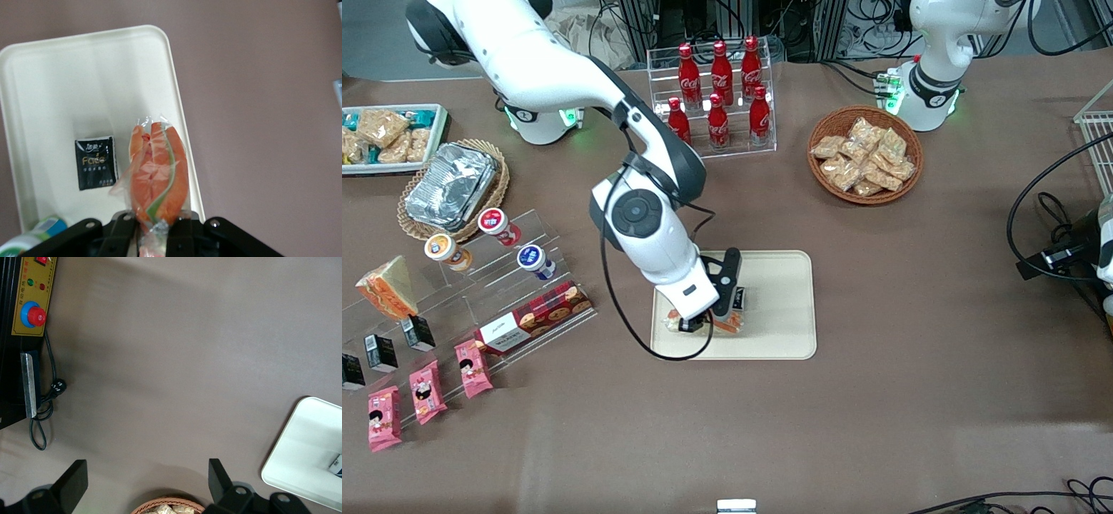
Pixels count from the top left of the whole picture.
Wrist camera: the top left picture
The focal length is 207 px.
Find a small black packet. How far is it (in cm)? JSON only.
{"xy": [96, 162], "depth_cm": 29.4}
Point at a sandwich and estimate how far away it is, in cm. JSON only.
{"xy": [159, 173], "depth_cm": 12.8}
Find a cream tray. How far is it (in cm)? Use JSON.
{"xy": [69, 85], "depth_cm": 32.6}
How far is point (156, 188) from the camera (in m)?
0.120
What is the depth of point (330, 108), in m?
0.368
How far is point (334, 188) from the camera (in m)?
0.360
